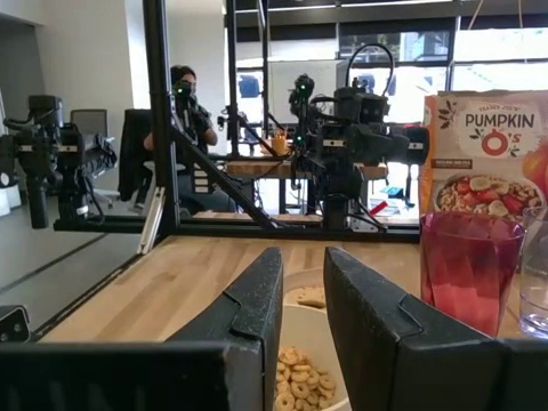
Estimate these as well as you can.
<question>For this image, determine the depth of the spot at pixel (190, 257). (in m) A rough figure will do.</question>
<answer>0.79 meters</answer>
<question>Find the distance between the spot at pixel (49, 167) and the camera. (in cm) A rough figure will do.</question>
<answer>75 centimeters</answer>
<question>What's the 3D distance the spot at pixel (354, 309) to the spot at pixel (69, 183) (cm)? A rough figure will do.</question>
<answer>97 centimeters</answer>
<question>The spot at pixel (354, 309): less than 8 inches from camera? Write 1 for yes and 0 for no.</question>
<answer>1</answer>
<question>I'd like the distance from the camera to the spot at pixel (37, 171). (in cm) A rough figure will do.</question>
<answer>74 centimeters</answer>
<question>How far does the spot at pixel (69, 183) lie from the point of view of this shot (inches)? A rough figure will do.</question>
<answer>35 inches</answer>
